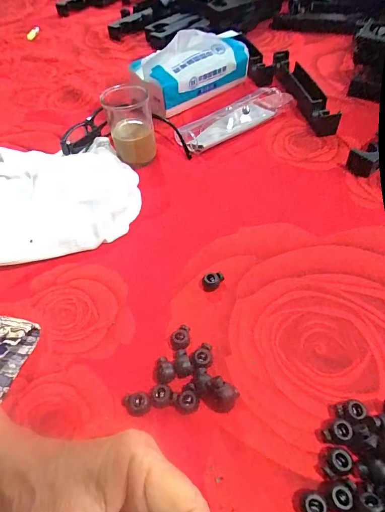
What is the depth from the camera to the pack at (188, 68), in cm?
47.8
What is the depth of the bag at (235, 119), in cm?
44.2
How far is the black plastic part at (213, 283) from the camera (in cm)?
29.4
